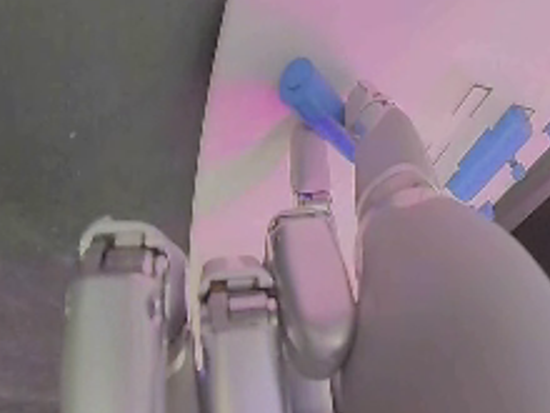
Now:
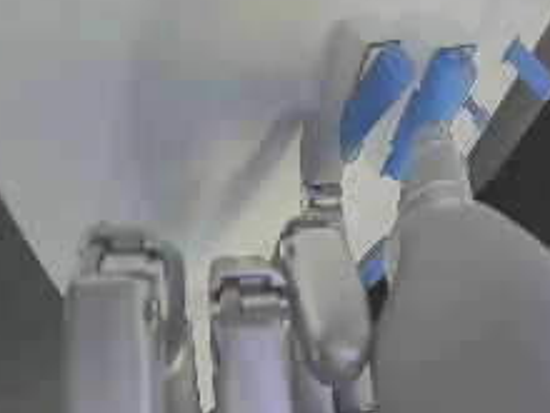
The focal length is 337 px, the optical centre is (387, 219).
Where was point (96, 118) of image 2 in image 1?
[308, 54]
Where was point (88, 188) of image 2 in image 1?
[274, 100]
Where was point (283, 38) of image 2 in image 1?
[425, 58]
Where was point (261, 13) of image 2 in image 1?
[422, 36]
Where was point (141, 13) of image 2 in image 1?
[367, 3]
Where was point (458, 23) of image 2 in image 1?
[517, 87]
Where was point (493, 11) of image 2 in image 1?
[547, 87]
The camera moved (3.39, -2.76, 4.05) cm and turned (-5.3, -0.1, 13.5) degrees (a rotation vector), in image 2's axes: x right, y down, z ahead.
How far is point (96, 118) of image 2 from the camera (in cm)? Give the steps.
Same point in image 1: (308, 54)
Lens distortion: too large to triangulate
Depth by eye ≈ 6.3 cm
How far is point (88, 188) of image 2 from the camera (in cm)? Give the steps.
Same point in image 1: (274, 100)
Lens distortion: too large to triangulate
Depth by eye ≈ 7.2 cm
